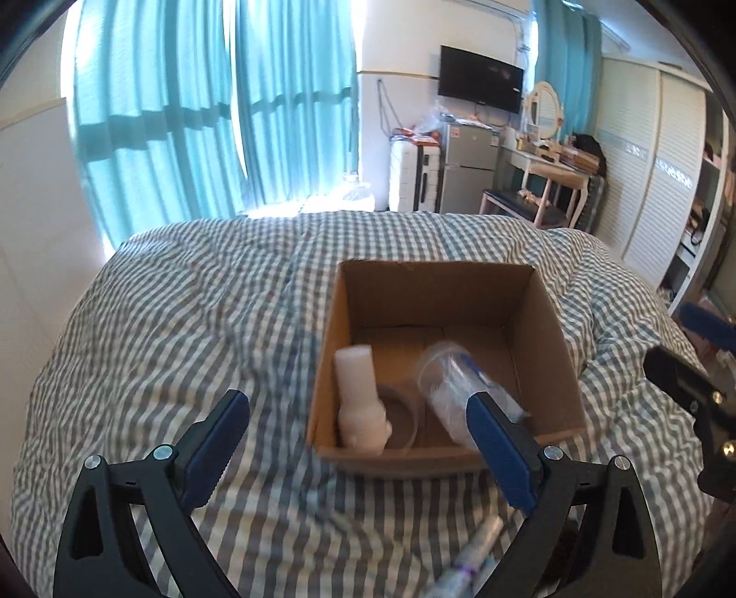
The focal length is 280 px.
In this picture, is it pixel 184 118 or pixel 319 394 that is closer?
pixel 319 394

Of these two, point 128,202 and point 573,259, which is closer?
point 573,259

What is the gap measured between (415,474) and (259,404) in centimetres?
17.3

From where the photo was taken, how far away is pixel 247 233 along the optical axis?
1.770 ft

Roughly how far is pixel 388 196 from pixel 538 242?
1.840 m

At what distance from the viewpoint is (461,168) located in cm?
162.0

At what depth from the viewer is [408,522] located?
205 mm

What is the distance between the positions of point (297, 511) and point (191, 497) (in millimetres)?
188

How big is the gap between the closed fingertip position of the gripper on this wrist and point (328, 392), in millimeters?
95

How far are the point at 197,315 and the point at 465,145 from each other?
1868mm

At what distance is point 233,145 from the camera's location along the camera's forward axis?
1.617 meters

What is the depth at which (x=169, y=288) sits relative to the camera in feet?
1.174

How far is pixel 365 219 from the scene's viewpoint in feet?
1.791

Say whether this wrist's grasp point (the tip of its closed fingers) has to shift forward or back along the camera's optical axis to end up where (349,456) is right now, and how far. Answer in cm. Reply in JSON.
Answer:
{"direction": "forward", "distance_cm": 3.7}

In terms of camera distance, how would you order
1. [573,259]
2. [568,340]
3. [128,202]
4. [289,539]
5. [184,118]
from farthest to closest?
[184,118] → [128,202] → [573,259] → [568,340] → [289,539]

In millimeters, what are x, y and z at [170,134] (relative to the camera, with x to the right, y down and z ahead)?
(-856, -830, 883)

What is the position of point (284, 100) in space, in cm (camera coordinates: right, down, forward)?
(-54.5, -160.1, 160.6)

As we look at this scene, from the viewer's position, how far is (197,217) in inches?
49.86

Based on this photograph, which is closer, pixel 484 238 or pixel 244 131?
pixel 484 238

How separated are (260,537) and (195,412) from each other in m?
0.128

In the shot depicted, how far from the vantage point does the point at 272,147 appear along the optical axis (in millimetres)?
1844

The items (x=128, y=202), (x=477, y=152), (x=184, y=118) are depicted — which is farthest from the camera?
(x=477, y=152)

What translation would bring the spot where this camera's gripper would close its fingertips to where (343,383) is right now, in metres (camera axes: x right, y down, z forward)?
(-0.011, 0.022, 0.100)

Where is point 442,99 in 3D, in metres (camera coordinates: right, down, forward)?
(0.622, -1.580, 1.561)

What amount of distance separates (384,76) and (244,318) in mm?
2074

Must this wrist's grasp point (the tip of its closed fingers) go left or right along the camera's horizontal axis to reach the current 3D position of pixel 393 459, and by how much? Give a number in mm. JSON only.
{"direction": "right", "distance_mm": 23}

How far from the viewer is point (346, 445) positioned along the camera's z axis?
23.3cm
